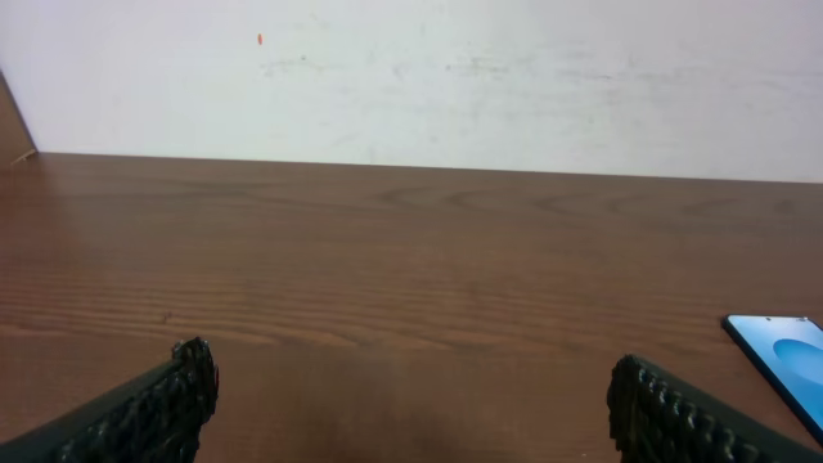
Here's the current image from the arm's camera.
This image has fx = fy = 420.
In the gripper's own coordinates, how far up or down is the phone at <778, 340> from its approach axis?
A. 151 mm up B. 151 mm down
B.
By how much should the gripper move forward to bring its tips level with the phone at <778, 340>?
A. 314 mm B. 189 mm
B.
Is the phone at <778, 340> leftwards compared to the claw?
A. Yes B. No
B.
